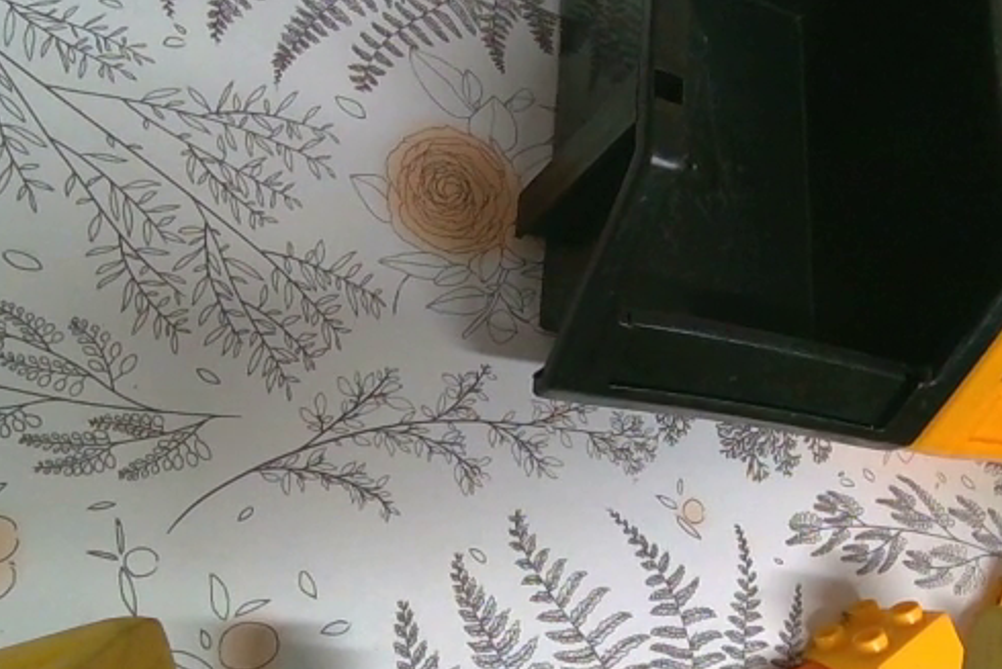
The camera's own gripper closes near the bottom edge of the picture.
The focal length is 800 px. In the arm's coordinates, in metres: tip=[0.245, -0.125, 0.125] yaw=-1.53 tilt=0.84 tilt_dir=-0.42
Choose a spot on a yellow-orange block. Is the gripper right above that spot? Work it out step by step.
Yellow-orange block: pixel (898, 653)
Going straight down, the gripper lands at: (362, 620)
Error right in the picture ~ 0.140 m
Error up in the picture ~ -0.012 m
Picture right, in the arm's axes = (cos(yaw), sin(yaw)) = (cos(-1.53), sin(-1.53)) = (0.041, -0.999)
Picture up, in the arm's axes = (-sin(yaw), cos(yaw)) = (0.999, 0.041)
Move = error right * picture right + error up * picture up = 0.140 * (0.041, -0.999) + (-0.012) * (0.999, 0.041) = (-0.006, -0.140) m
New position = tip + move = (0.245, -0.125) + (-0.006, -0.140) = (0.239, -0.265) m
Distance to move = sqrt((-0.006)**2 + (-0.140)**2) = 0.140 m
Lined up (within 0.02 m)? 0.140 >= 0.02, so no
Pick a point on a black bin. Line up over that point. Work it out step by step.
Black bin: pixel (784, 201)
Going straight down, the gripper lands at: (362, 620)
Error right in the picture ~ 0.139 m
Error up in the picture ~ 0.135 m
Picture right, in the arm's axes = (cos(yaw), sin(yaw)) = (cos(-1.53), sin(-1.53)) = (0.041, -0.999)
Picture up, in the arm's axes = (-sin(yaw), cos(yaw)) = (0.999, 0.041)
Move = error right * picture right + error up * picture up = 0.139 * (0.041, -0.999) + 0.135 * (0.999, 0.041) = (0.141, -0.133) m
New position = tip + move = (0.245, -0.125) + (0.141, -0.133) = (0.386, -0.258) m
Distance to move = sqrt(0.141**2 + (-0.133)**2) = 0.194 m
Already lined up (within 0.02 m)? 0.194 >= 0.02, so no
